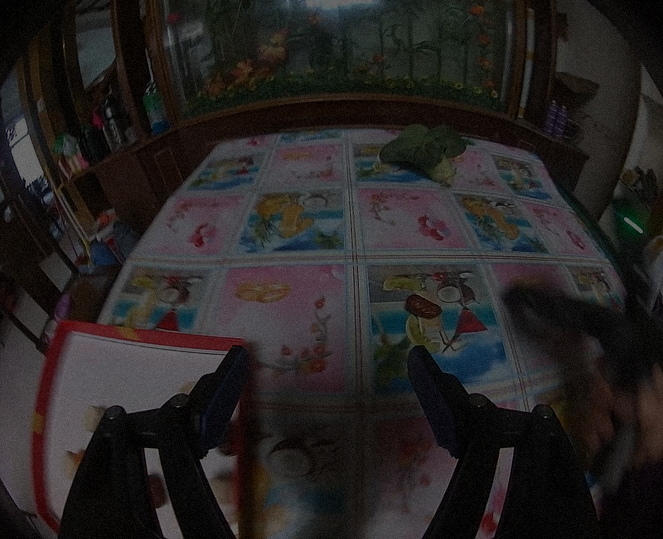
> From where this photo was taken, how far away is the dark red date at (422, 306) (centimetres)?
Along the camera's viewing axis, the dark red date at (422, 306) is 21.3 cm out.
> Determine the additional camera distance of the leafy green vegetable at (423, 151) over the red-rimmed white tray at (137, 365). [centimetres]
The depth gap between the red-rimmed white tray at (137, 365) and the farther leafy green vegetable at (423, 151) is 15.3 cm.
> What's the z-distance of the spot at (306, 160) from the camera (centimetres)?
From the lens, the spot at (306, 160) is about 39.9 cm away.
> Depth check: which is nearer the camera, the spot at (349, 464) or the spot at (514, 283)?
In the comparison between the spot at (349, 464) and the spot at (514, 283), the closer to the camera is the spot at (349, 464).
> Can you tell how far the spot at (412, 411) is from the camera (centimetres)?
The distance from the camera to the spot at (412, 411) is 15.7 cm.
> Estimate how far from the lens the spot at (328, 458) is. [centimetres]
The z-distance from the camera to the spot at (328, 458) is 14.0 cm.
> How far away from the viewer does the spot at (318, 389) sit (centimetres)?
The distance between the lens and the spot at (318, 389) is 17.4 cm.
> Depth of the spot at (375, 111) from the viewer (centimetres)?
The spot at (375, 111) sits 94.5 cm from the camera.
